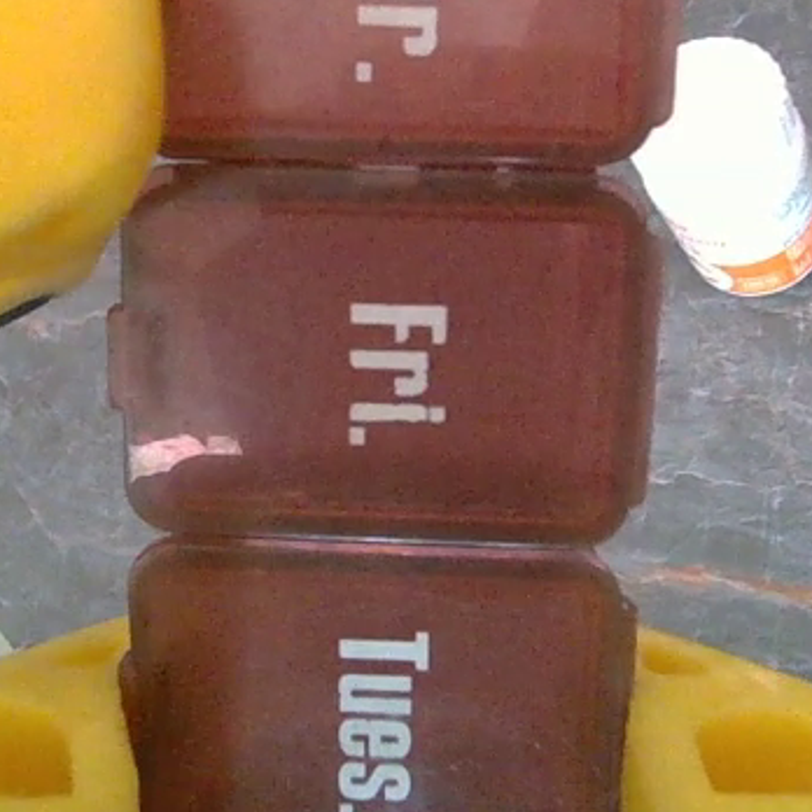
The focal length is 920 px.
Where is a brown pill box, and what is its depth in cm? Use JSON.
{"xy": [351, 708], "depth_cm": 7.1}
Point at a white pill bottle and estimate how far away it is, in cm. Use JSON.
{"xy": [729, 176], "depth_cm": 22.4}
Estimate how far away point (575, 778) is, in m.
0.071
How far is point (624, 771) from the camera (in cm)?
6.9
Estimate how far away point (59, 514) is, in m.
0.420
